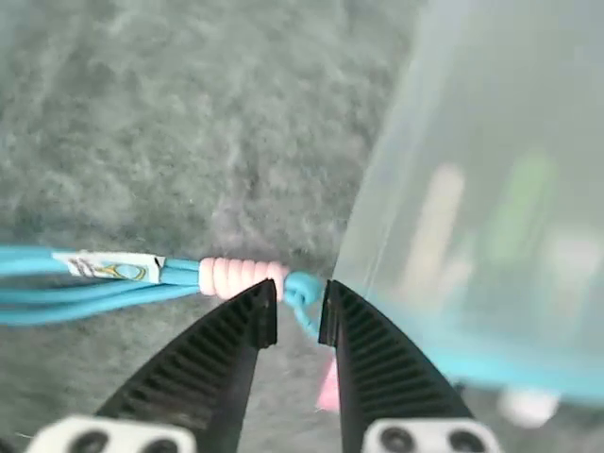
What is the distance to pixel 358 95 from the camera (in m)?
0.144

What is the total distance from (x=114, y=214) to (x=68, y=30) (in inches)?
2.47

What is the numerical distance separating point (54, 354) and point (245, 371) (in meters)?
0.124

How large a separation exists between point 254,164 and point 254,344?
0.216 feet

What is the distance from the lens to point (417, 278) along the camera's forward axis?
0.168m

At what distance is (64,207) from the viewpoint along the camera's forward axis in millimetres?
158

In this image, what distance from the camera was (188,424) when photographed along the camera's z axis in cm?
7.8

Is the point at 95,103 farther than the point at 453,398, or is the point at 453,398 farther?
the point at 95,103

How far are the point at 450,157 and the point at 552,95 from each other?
0.038m

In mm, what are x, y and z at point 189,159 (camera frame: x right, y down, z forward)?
(-43, -24, 151)

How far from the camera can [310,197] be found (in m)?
0.156

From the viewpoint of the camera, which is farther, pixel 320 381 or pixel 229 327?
pixel 320 381

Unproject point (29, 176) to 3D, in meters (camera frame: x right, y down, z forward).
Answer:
(-0.101, -0.018, 0.154)

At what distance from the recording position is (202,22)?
0.447 feet

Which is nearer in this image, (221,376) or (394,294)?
(221,376)

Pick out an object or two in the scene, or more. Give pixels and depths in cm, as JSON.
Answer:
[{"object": "pouch", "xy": [491, 189], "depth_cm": 15.5}]

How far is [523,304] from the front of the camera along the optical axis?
17.0 cm

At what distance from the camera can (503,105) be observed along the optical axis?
0.475 feet
